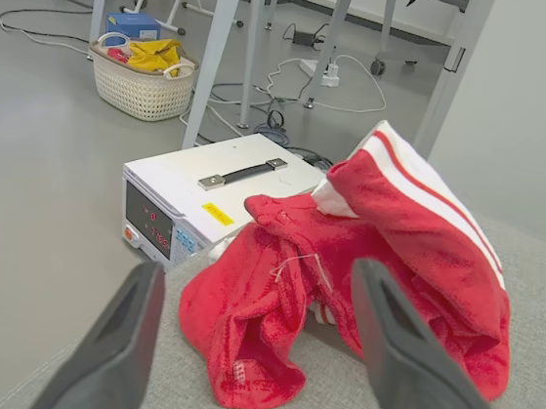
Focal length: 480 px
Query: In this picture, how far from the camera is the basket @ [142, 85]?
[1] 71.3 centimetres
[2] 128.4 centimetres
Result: [2]
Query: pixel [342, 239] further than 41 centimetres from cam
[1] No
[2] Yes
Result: [1]
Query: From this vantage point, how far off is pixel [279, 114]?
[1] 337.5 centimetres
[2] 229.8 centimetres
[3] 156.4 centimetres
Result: [3]
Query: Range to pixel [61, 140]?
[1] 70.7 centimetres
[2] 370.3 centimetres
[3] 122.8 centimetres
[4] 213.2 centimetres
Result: [3]
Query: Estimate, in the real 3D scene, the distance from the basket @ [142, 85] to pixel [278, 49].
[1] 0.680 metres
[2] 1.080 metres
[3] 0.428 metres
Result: [2]
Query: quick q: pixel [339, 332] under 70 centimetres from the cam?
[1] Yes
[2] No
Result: [1]
